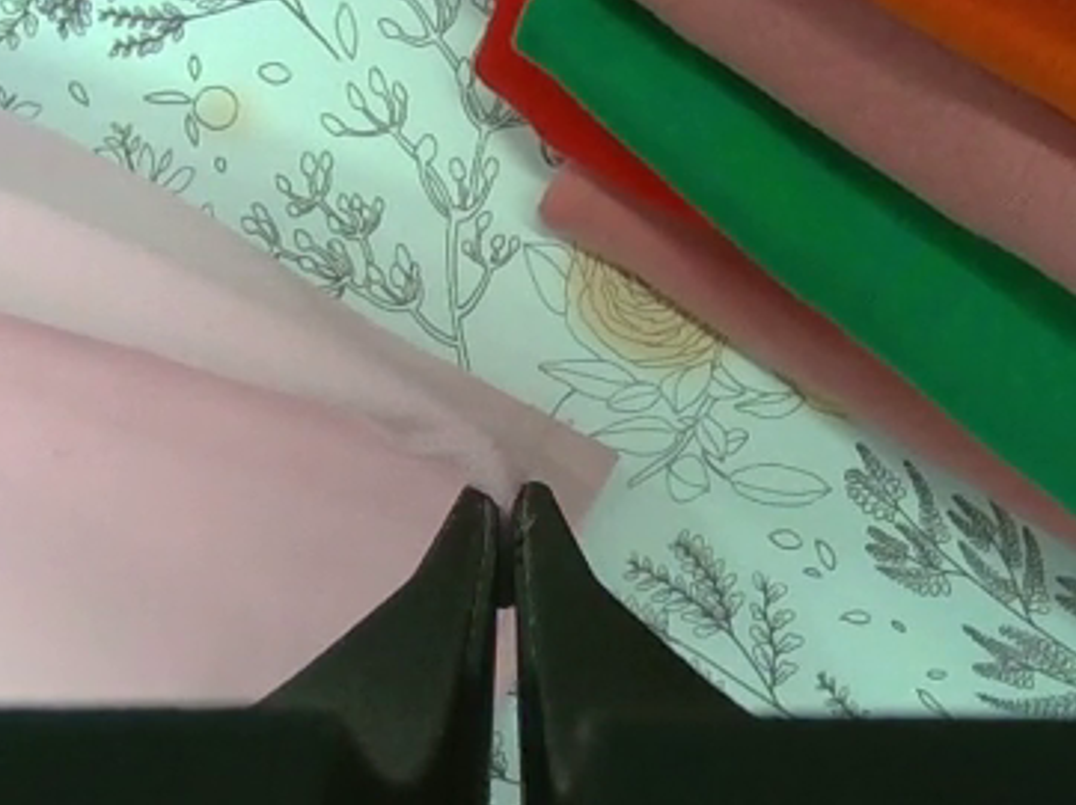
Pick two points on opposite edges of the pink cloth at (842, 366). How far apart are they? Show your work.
Physical size ≈ 11.2 cm
Edges: (554, 181), (1059, 506)
Size in pixels = √((1059 - 554)² + (506 - 181)²) = 601 px
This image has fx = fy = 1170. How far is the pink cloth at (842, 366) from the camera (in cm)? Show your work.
Depth = focal length × physical size / size in pixels = 1170 × 11.2 / 601 = 21.8 cm
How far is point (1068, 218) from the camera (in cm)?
14.9
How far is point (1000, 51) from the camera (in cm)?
13.6
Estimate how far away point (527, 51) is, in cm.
19.0
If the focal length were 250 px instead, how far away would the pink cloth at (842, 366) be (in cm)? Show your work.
Depth = focal length × physical size / size in pixels = 250 × 11.2 / 601 = 4.7 cm
